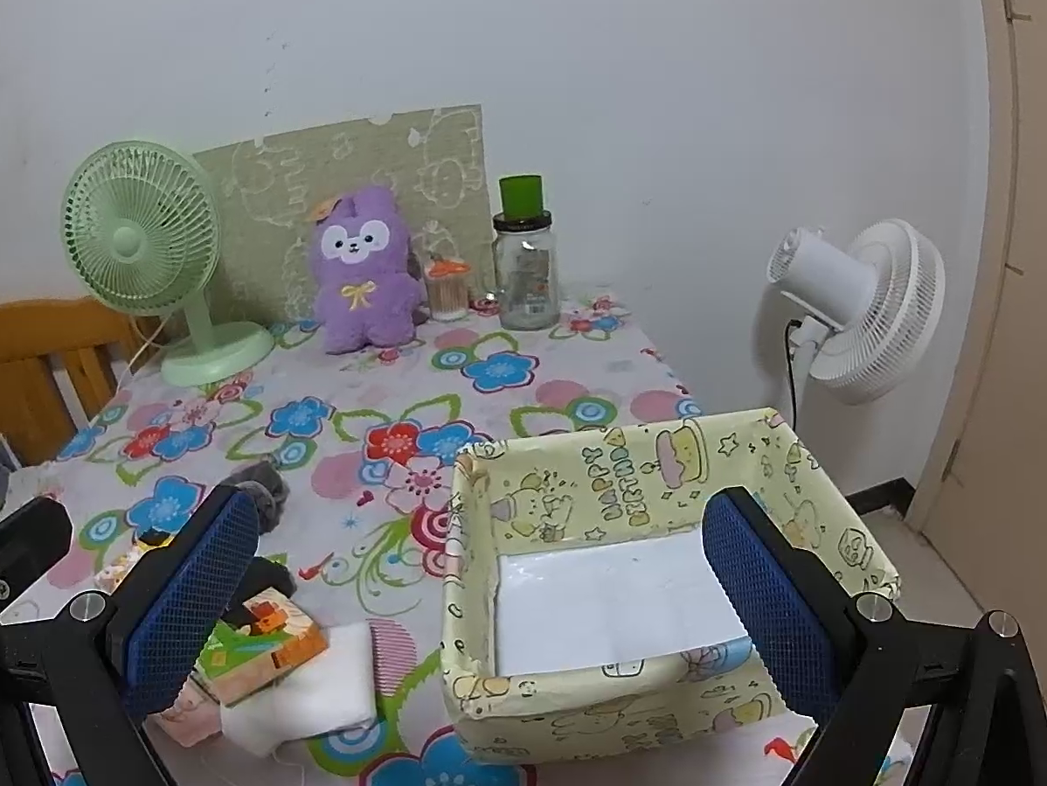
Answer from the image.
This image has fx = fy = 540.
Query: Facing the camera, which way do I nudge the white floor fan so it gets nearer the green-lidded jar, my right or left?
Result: right
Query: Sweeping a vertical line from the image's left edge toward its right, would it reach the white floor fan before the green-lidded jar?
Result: no
